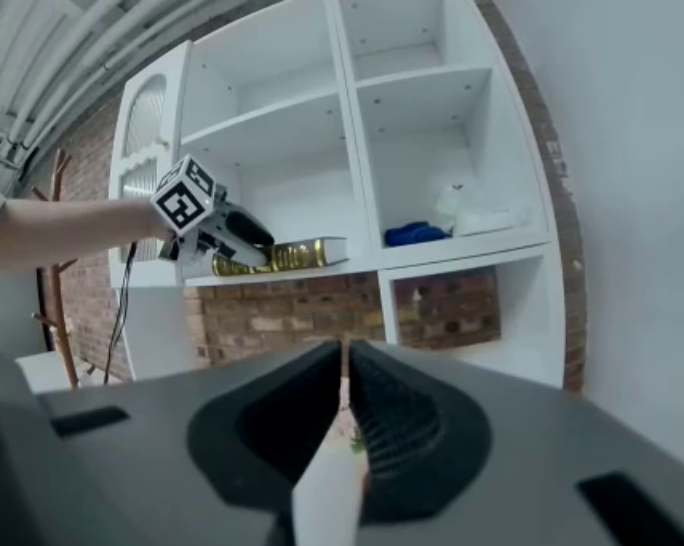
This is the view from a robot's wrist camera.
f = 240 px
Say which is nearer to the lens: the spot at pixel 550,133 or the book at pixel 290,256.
The book at pixel 290,256
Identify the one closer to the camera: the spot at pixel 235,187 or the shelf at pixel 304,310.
The spot at pixel 235,187
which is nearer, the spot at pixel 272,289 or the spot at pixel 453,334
The spot at pixel 453,334
